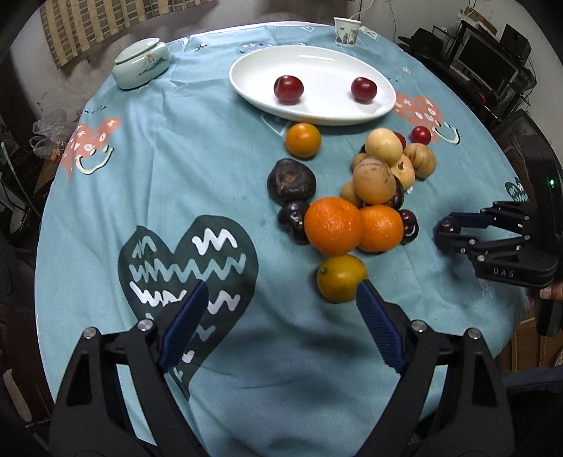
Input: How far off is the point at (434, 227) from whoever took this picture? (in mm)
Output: 199
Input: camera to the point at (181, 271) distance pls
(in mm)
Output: 165
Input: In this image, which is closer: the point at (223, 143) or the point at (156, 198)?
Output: point at (156, 198)
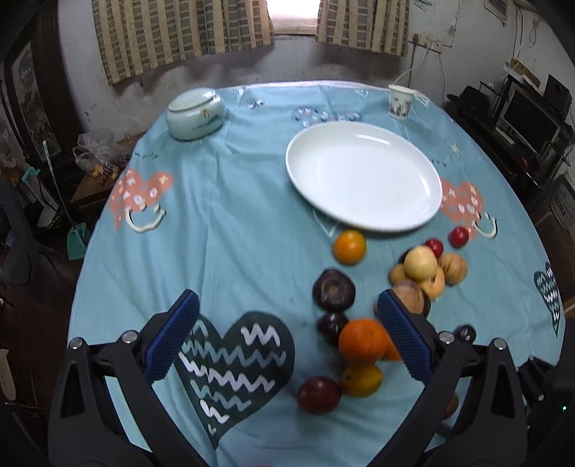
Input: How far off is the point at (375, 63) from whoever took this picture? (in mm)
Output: 864
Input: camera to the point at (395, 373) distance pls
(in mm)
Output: 173
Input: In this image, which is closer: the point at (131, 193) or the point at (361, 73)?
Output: point at (131, 193)
